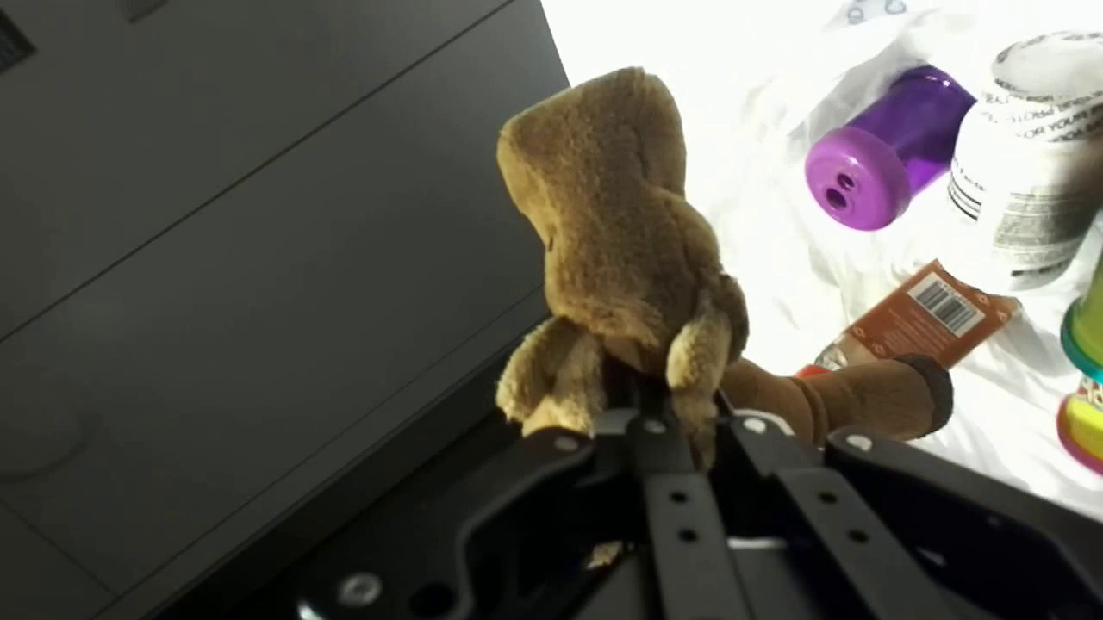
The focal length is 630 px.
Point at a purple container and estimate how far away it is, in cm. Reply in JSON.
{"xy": [879, 158], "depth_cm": 23.9}
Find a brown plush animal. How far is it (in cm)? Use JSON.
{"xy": [644, 298], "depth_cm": 14.5}
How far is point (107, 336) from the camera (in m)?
1.073
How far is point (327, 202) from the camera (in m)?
1.289
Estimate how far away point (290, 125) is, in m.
1.219
